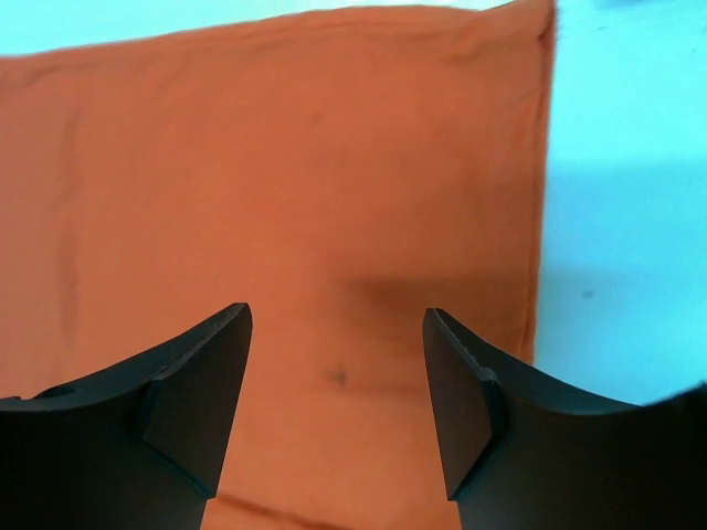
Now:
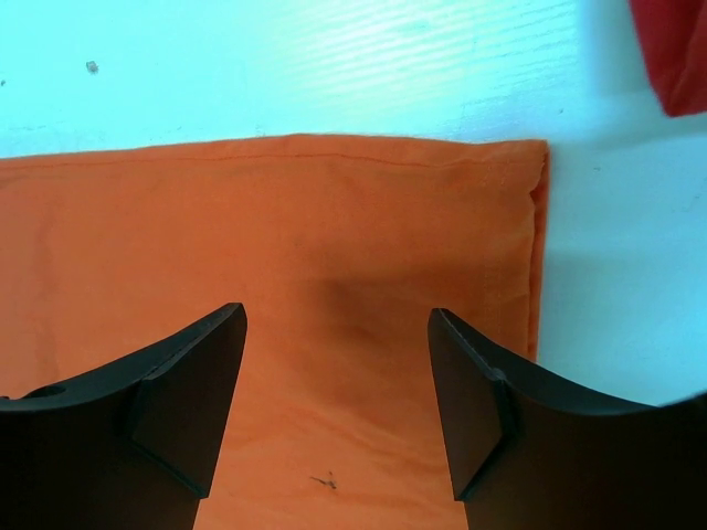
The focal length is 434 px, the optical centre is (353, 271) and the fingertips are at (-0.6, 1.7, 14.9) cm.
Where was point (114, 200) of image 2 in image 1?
[139, 90]
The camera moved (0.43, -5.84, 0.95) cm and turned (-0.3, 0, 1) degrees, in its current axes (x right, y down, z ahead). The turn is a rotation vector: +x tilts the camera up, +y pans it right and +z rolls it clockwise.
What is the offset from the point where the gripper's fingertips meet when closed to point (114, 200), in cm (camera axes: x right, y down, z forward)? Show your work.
Match in image 1: (139, 90)
Lens distortion: small
With the camera's turn undone = (139, 90) rotated by (0.3, 0, -1) degrees = (135, 91)
Parallax in y = 91 − 200 = -109 px
Pixels from centre = 91 − 271 = -180 px
Depth = (focal length × move down − pixels from centre × move ahead) / parallax = (434 × (-5.84) − (-180) × 0.95) / (-109) = (-2534.56 − (-171)) / (-109) = -2363.56 / (-109) = 21.7 cm
Right of the camera ≈ -12.1 cm
Down from the camera ≈ -3.6 cm
From the fingertips = (right, down, depth) − fingertips = (-12.1, -3.6, 21.7) − (-0.6, 1.7, 14.9) = (-11.5, -5.3, 6.8) cm
Between the fingers? no
